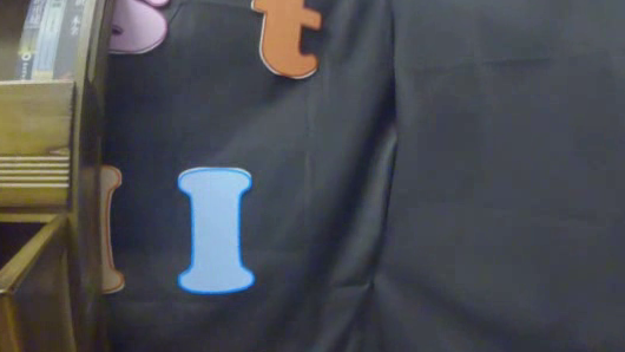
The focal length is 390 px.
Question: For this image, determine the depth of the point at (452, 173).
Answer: 83.0 centimetres.

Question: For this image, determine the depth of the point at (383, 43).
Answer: 102.1 centimetres.

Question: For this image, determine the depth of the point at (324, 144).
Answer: 93.1 centimetres.

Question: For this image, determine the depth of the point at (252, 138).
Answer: 85.1 centimetres.

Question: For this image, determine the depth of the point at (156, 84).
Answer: 74.0 centimetres.

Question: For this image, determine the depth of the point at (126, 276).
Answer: 69.6 centimetres.

